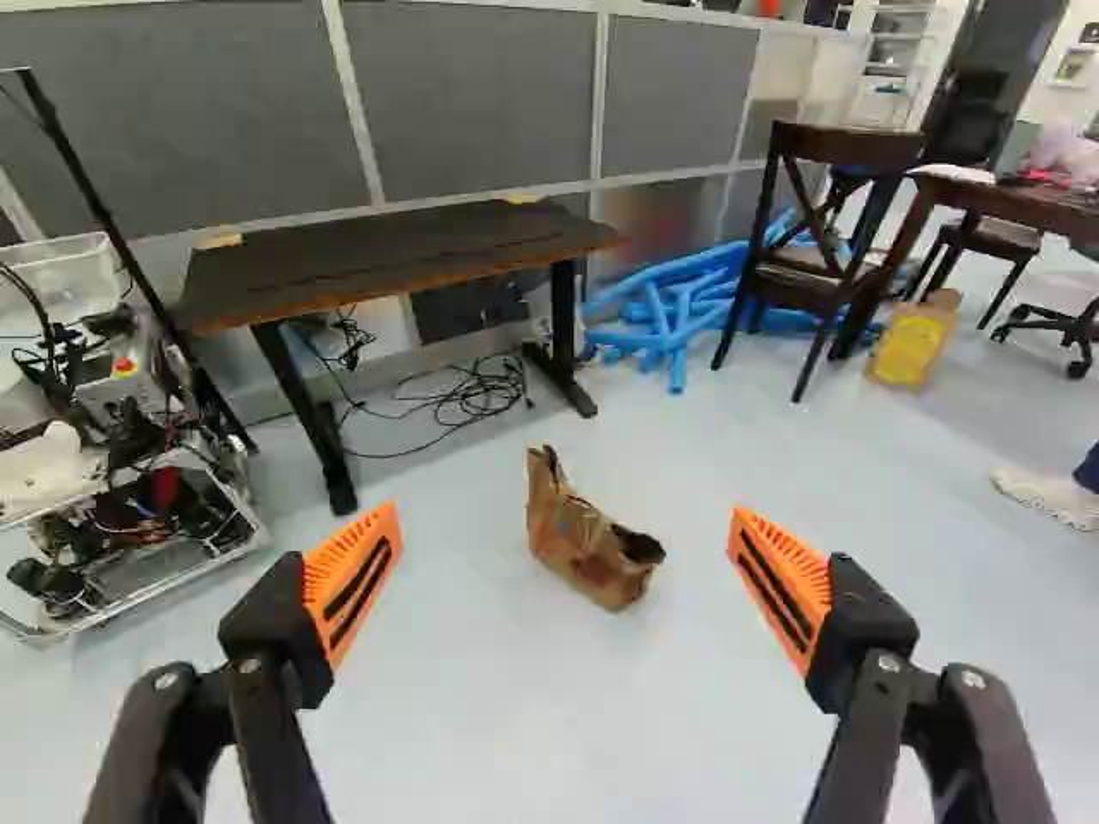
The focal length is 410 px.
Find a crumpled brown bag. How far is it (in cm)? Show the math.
Position in the image: (579, 536)
Edges: (527, 488), (644, 591)
Size in the image = √((644 − 527)² + (591 − 488)²) = 156 px
Physical size ≈ 37.4 cm
Distance from the camera = focal length × physical size / size in the image = 410 × 37.4 / 156 = 98.3 cm
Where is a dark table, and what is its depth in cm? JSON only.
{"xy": [395, 256], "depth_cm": 105.4}
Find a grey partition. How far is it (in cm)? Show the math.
Position in the image: (474, 93)
Edges: (363, 102), (592, 93)
Size in the image = √((592 − 363)² + (102 − 93)²) = 229 px
Physical size ≈ 80.7 cm
Distance from the camera = focal length × physical size / size in the image = 410 × 80.7 / 229 = 144.5 cm
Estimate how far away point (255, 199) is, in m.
1.23
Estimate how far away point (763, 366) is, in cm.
186.6
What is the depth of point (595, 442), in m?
1.49
